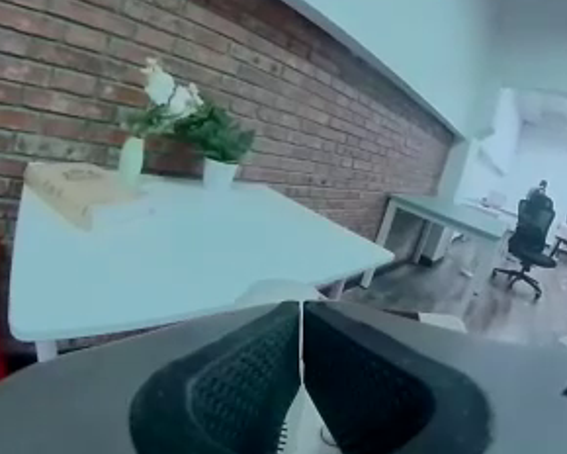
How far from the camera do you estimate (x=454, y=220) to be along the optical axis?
1721 millimetres

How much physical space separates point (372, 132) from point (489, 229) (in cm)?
97.9

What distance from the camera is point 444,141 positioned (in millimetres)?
2518

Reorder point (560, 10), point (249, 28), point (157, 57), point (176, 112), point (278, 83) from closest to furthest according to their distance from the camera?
1. point (176, 112)
2. point (157, 57)
3. point (249, 28)
4. point (278, 83)
5. point (560, 10)

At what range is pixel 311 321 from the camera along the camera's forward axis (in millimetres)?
108

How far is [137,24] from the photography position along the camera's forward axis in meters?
0.634

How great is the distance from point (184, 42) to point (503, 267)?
13.814 ft

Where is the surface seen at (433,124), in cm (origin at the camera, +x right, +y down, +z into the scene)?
(125.6, -81.8, 217.9)

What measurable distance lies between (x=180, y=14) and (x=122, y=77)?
25.3 cm

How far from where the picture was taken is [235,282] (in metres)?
0.472

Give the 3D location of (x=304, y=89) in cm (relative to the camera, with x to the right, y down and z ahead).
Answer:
(8.3, -56.6, 112.3)

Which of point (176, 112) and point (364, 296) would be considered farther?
point (364, 296)

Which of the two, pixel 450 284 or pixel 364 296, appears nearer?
pixel 364 296

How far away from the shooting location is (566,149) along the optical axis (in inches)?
151.13

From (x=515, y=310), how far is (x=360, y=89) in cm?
260.2

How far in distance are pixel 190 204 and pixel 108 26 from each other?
521 millimetres

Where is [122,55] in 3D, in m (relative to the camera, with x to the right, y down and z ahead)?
(-0.445, -0.438, 0.652)

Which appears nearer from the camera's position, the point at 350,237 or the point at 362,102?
the point at 350,237

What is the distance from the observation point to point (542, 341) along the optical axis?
1.937 m

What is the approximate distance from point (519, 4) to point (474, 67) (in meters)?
1.133

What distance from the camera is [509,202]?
4.532 meters

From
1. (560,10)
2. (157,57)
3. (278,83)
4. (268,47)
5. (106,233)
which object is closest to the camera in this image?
(106,233)

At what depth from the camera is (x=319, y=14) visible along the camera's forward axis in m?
0.864
